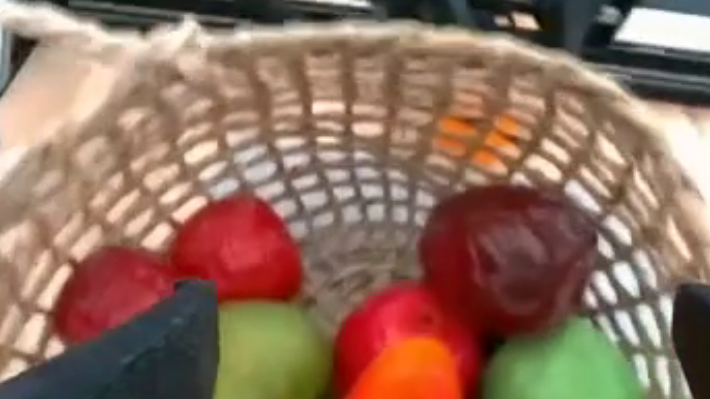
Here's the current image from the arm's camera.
Which sits closer to the camera, pixel 518,230 or pixel 566,1, in this frame? Answer in a sentence.

Pixel 518,230 is nearer the lens.

Which sits closer to the camera, pixel 108,373 or pixel 423,197, in this frame? Answer in a sentence.

Pixel 108,373 is nearer the lens.

Which sits closer to the camera, pixel 3,387 or pixel 272,131, in this frame? Answer in a sentence.

Pixel 3,387 is nearer the lens.

Depth reading at pixel 392,240? Tell me briefly.

About 44.2 centimeters.

Straight-line distance, pixel 3,387 to pixel 423,197? Tell me briefly.

Straight line: 34.9 centimeters.

What's the spatial distance between pixel 272,131 and pixel 108,373? Tell me briefly.

About 27.9 centimeters.

